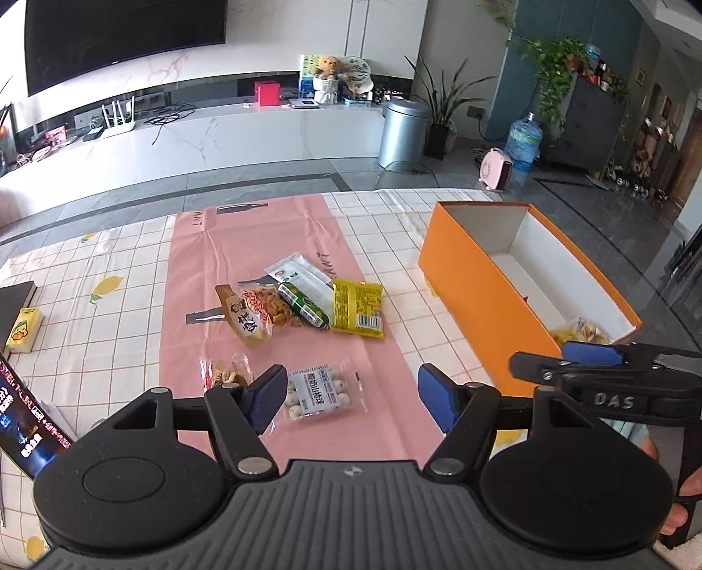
viewer distance to the white packet at [298, 274] (centimeters)	46
camera range to the brown packet at [241, 318] (centimeters)	37
the pink mat at [245, 246] camera range (centimeters)	51
range to the yellow packet at [357, 307] (centimeters)	42
estimated 3D distance, the orange box at [469, 285] to the yellow packet at [357, 307] (centimeters)	15
camera range to the green sausage at [302, 307] (centimeters)	40
true distance the green sausage at [302, 307] to the white packet at [298, 274] (centimeters)	8
spatial distance the pink mat at [245, 246] to point [470, 121] (centimeters)	241
